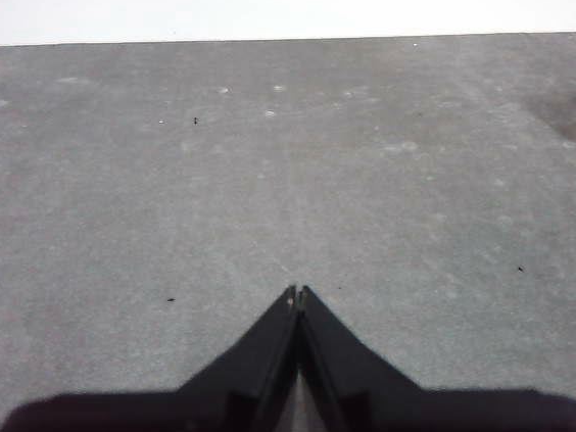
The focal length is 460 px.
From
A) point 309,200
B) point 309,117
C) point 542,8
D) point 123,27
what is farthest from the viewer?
point 542,8

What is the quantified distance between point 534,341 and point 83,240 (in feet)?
0.928

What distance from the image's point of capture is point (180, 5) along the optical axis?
2.161 ft

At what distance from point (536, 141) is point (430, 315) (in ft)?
0.861

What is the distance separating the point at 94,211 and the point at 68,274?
0.215 ft

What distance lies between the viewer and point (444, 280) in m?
0.286

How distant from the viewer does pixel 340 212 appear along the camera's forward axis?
13.46 inches

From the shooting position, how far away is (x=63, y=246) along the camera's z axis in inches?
12.27

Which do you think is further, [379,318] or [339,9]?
[339,9]

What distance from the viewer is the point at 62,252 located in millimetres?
307

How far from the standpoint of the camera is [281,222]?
33.4 cm

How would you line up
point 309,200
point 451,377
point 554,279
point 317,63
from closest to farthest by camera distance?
point 451,377 < point 554,279 < point 309,200 < point 317,63

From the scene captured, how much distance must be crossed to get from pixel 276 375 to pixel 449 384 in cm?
16.8

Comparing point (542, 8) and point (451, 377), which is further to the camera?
point (542, 8)

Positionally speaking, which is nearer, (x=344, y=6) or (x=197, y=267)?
(x=197, y=267)

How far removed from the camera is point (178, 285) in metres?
0.282

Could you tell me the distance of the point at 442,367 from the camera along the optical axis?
236 mm

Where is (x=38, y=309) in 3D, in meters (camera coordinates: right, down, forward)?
(-0.141, 0.053, 0.267)

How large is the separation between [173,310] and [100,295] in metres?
0.046

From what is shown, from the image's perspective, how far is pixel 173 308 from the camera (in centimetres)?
26.8

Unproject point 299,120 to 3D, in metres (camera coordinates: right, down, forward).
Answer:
(0.012, -0.099, 0.474)

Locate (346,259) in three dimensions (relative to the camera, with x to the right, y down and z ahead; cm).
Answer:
(3.8, 2.9, 30.1)

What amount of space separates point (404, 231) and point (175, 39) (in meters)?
0.514
